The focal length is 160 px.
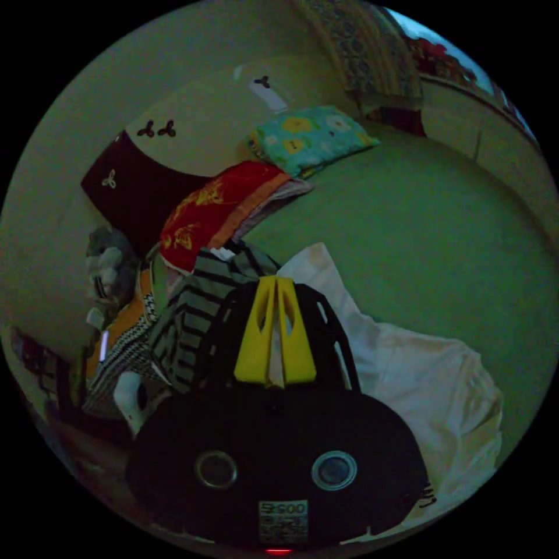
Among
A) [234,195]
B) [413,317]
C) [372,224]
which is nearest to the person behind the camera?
[413,317]

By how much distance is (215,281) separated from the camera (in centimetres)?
30.8

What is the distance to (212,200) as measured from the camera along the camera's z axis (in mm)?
586

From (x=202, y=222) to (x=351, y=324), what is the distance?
629mm

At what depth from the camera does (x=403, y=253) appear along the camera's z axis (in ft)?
1.170

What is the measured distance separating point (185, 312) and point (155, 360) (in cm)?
21.4

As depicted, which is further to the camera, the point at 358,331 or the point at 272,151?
the point at 272,151

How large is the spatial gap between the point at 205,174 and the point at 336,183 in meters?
0.686

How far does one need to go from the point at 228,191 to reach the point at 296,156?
1.109ft

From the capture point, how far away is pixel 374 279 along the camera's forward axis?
0.359 m

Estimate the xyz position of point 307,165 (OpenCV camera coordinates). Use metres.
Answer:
(0.117, -0.525, 0.605)

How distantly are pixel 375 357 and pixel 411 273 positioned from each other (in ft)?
0.732

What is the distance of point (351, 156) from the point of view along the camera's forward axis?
2.158 ft

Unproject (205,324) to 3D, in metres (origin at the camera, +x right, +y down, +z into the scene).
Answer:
(-0.155, 0.083, 0.309)

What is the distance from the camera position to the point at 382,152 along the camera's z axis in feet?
1.991

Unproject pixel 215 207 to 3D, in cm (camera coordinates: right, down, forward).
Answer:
(-26.0, -30.7, 58.5)

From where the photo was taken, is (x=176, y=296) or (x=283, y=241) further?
(x=283, y=241)

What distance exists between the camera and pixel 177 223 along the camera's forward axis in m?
0.597

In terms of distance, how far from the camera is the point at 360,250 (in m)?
0.408

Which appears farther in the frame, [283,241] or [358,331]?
[283,241]

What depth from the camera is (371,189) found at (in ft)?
1.655

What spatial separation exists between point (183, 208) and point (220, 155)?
382 millimetres

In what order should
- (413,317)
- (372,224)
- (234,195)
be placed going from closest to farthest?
(413,317) < (372,224) < (234,195)
